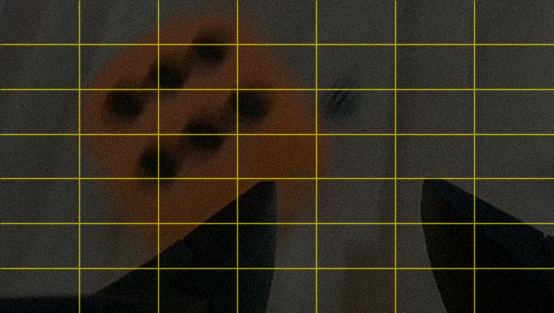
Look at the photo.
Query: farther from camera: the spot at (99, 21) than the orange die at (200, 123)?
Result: yes
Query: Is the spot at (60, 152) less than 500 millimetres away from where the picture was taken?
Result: yes
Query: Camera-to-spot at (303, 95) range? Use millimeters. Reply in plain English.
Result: About 249 millimetres.
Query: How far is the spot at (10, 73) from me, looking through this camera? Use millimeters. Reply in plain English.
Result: It's 282 millimetres away.
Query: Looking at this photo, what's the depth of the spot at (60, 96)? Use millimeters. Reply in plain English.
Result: It's roughly 272 millimetres from the lens.
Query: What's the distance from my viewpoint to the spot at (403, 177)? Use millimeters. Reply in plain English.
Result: 228 millimetres from the camera.
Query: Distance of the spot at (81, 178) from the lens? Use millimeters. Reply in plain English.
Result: It's 256 millimetres away.
